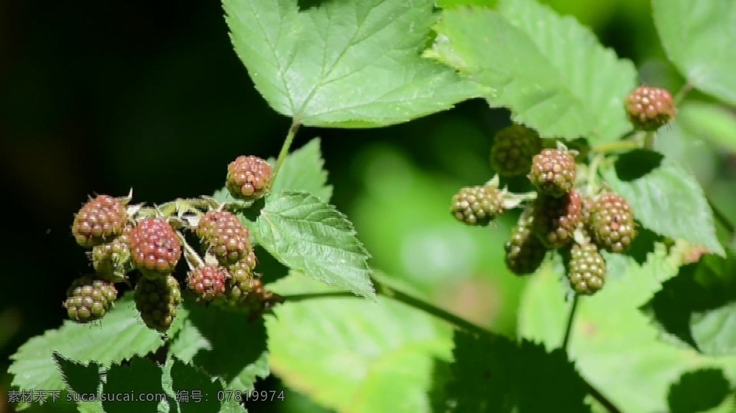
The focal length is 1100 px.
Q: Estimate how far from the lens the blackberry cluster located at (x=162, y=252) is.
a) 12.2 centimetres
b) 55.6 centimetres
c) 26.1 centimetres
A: c
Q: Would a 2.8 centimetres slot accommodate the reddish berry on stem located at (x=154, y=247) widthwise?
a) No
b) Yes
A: b
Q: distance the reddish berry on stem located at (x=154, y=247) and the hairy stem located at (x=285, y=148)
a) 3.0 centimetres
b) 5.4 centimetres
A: b
